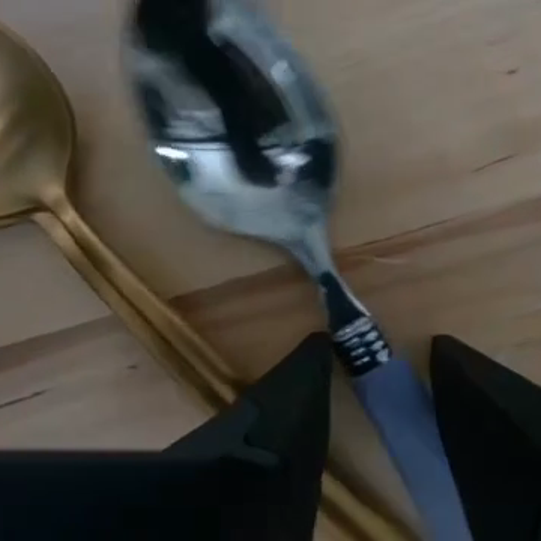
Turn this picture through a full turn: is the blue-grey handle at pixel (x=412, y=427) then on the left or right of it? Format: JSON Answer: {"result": "right"}
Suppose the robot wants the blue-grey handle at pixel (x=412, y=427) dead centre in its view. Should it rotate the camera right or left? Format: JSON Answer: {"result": "right"}
